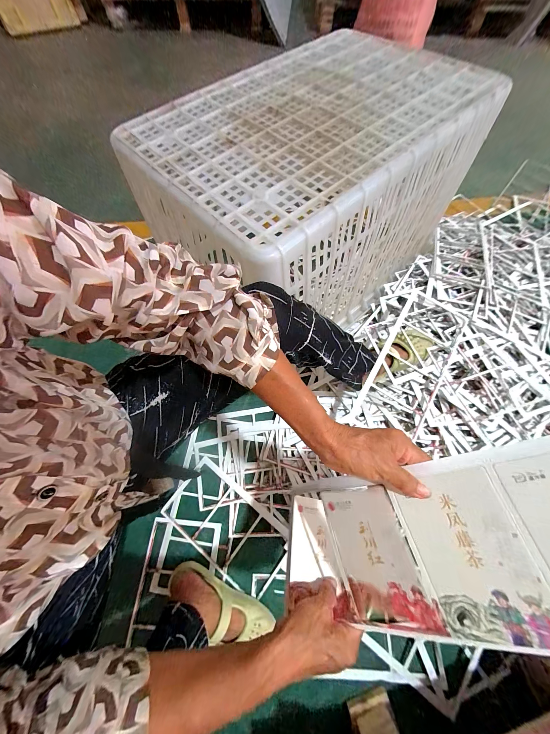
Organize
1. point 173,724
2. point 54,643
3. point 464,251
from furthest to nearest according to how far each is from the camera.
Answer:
point 464,251 → point 54,643 → point 173,724

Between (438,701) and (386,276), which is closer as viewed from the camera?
(438,701)

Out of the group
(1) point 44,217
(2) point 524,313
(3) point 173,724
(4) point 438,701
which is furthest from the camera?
(2) point 524,313

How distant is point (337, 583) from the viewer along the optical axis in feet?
1.063

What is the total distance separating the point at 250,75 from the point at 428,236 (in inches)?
24.59

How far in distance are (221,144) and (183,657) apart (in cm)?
71.9

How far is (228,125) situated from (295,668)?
78.6 cm

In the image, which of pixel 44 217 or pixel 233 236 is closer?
pixel 44 217

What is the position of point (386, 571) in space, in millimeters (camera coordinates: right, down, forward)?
(125, 227, 259)

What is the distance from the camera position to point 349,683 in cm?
46.4

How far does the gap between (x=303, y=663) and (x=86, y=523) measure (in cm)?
26.3

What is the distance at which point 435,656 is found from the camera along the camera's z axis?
1.561 ft

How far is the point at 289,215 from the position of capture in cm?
34.2

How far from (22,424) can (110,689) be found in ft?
0.829

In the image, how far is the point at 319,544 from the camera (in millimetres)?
356

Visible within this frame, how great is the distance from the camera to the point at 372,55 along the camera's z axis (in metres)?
0.518

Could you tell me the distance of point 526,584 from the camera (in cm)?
20.1

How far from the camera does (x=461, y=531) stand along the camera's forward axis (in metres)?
0.225

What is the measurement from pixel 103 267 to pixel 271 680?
39.8 centimetres

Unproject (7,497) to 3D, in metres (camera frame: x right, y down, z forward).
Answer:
(-0.197, 0.096, 0.171)

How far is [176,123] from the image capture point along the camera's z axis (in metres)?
0.452

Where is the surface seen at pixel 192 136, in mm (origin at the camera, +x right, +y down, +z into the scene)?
(-153, -427, 432)

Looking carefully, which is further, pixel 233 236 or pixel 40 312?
pixel 233 236
